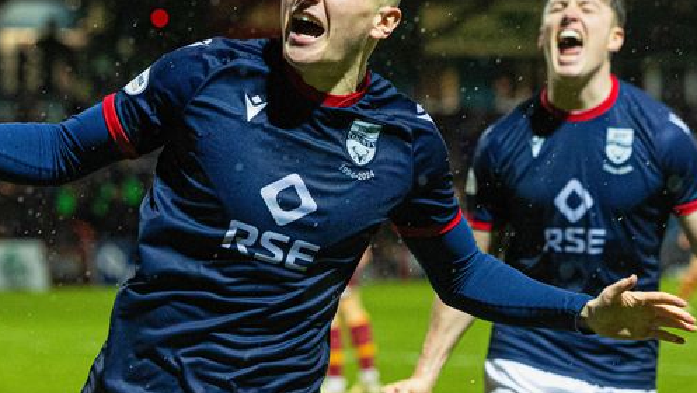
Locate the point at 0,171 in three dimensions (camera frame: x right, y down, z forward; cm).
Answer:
(-78, -5, 351)

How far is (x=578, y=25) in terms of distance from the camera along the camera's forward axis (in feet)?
17.6

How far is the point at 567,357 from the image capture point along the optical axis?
5228 millimetres

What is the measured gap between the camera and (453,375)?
540 inches

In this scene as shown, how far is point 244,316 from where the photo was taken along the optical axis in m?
3.58

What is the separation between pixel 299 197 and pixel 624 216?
6.24 ft

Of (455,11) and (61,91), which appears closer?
(61,91)

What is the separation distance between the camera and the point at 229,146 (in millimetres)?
3646

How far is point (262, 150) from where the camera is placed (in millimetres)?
3657

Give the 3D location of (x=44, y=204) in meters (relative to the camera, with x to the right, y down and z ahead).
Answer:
(-4.87, 0.12, 25.15)

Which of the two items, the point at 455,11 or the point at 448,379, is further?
the point at 455,11

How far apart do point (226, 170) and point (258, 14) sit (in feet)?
87.8

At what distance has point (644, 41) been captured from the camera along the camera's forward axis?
3658 centimetres

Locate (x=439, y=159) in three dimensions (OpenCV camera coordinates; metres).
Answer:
(0.23, -0.09, 3.90)

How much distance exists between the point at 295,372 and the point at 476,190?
1.95m

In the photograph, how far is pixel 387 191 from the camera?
3.81 m

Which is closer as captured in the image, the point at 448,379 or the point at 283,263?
the point at 283,263

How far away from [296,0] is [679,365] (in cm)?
1124

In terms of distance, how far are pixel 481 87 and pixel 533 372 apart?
28884 millimetres

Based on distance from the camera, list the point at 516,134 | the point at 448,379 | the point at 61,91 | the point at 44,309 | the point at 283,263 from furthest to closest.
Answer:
1. the point at 61,91
2. the point at 44,309
3. the point at 448,379
4. the point at 516,134
5. the point at 283,263

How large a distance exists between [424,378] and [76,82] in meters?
23.1

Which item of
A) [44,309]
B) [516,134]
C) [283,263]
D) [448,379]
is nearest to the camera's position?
[283,263]

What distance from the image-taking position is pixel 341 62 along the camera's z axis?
374 centimetres
